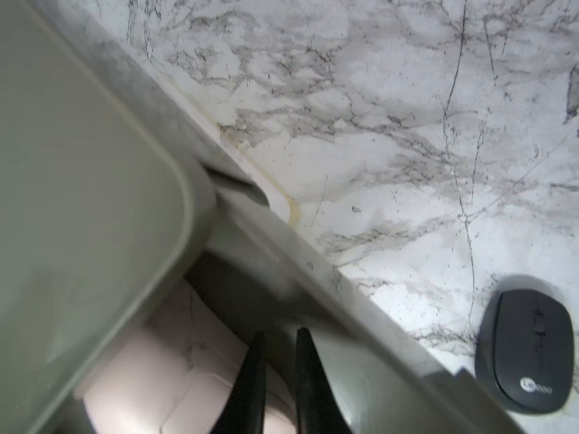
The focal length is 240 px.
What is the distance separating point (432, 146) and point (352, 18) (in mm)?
151

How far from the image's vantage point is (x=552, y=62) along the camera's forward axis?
232 mm

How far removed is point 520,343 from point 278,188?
0.244 m

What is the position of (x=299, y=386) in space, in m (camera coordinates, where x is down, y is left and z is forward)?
(0.046, -0.003, 0.072)

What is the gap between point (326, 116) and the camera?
0.259m

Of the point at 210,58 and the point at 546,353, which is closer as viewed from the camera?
the point at 546,353

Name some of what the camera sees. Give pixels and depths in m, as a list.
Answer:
- black mouse (523, 348): 0.212 m

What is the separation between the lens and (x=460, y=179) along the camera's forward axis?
0.790 feet

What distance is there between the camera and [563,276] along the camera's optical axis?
0.230 metres

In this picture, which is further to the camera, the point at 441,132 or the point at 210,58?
the point at 210,58

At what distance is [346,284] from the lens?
0.254 metres

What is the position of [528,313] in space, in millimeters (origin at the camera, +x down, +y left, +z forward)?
(75, -199, 216)

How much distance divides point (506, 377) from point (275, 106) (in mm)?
309

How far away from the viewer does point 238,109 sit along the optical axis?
10.71 inches

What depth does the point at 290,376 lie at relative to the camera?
14.5 cm

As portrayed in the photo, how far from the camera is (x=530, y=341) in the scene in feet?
0.695

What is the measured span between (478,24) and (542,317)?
9.95 inches
